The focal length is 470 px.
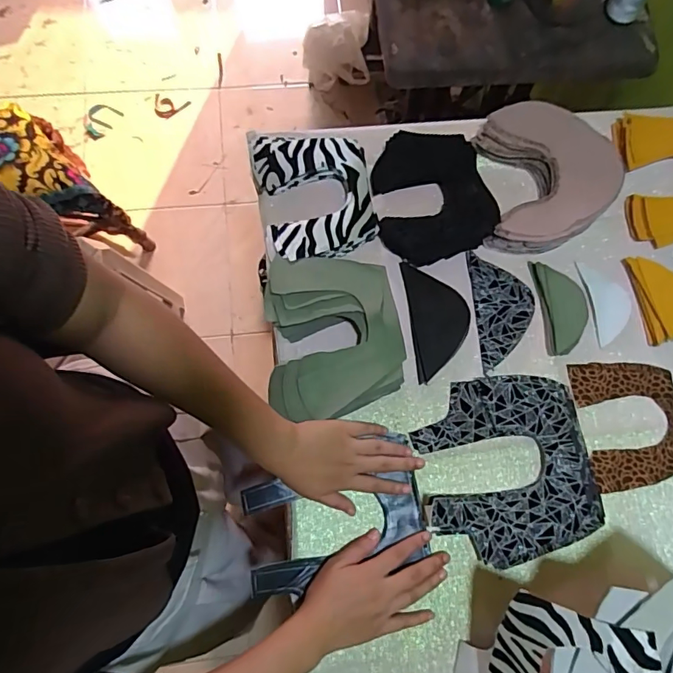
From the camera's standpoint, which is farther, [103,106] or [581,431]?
[103,106]

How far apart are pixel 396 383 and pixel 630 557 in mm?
315

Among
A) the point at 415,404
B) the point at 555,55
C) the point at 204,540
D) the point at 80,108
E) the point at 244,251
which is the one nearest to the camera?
the point at 204,540

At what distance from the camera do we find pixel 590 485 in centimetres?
47.8

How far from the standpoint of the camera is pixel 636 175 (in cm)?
60.0

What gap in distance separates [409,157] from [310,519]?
1.469 ft

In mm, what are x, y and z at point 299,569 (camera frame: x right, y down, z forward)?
(-38, 242, 472)

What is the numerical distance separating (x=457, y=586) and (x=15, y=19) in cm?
200.2

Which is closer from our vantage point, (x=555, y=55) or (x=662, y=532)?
(x=662, y=532)

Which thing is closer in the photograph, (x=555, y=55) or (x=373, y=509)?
(x=373, y=509)

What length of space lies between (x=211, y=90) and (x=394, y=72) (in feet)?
3.421

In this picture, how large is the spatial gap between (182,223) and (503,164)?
1044 mm

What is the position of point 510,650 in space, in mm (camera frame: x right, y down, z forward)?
(149, 268, 372)

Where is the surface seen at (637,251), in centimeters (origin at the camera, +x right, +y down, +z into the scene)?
(37.7, -10.5, 57.5)

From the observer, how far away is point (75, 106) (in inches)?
58.76

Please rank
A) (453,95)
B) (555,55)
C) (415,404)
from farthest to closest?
(453,95)
(555,55)
(415,404)

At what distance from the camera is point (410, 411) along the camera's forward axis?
1.723 feet

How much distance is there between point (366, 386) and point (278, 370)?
93mm

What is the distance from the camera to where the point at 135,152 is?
1463mm

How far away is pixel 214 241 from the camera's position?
1.379m

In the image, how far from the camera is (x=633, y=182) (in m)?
0.597

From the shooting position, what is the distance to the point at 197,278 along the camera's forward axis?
134.3 centimetres

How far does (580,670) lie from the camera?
33.4 cm
